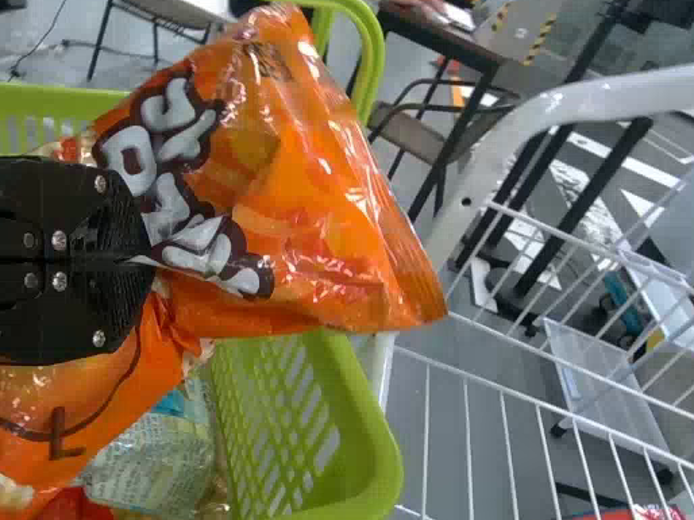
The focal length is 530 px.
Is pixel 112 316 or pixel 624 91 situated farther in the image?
pixel 624 91

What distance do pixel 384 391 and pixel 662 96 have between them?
192 millimetres

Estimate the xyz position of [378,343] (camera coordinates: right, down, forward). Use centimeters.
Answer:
(1.8, 4.9, 31.1)

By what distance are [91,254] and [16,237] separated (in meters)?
0.03

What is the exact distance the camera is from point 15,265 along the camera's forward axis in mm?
113

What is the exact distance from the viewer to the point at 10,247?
109mm

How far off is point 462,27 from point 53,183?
1.45 m

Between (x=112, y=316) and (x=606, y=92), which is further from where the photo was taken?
(x=606, y=92)

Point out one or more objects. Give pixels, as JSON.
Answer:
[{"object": "basket", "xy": [358, 484]}, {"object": "orange bag", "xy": [312, 235]}]

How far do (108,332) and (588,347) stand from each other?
2212mm

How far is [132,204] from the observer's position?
0.16 meters

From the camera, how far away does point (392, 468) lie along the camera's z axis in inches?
8.22

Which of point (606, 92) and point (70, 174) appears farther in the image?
point (606, 92)

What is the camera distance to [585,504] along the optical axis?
165.1cm

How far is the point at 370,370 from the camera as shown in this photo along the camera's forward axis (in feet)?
0.98

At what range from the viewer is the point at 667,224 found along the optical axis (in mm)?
2376

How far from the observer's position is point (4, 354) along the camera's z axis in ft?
0.36

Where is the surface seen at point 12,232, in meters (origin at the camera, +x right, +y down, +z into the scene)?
(-0.071, -0.006, 0.110)
